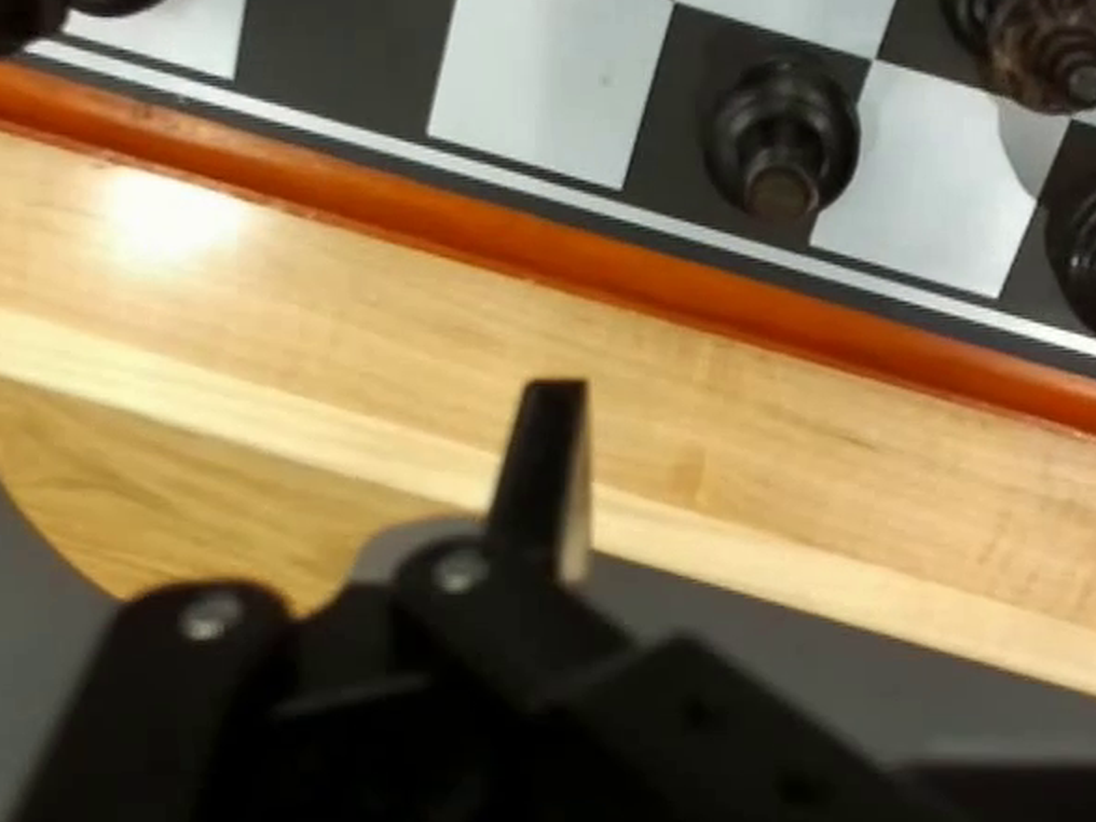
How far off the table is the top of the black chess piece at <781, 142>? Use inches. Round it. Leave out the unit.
2

